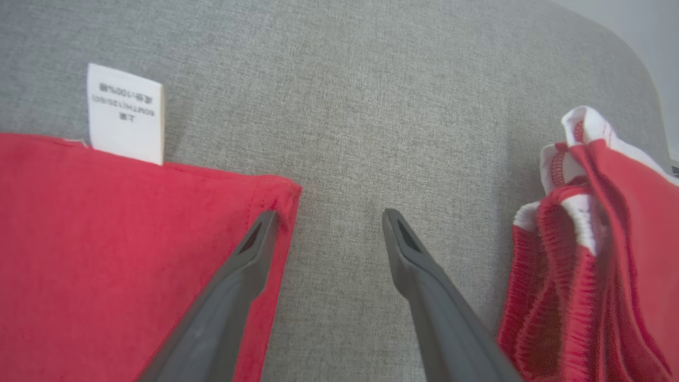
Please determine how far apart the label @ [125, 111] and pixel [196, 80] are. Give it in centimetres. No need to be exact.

Close to 4 cm.

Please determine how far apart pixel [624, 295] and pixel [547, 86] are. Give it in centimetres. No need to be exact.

Close to 15 cm.

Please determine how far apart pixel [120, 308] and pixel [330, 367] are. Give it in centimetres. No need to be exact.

Close to 9 cm.

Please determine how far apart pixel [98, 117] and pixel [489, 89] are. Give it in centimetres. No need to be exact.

Close to 20 cm.

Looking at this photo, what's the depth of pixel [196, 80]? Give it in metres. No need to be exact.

Maybe 0.13 m.

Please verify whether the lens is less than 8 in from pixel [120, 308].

Yes.

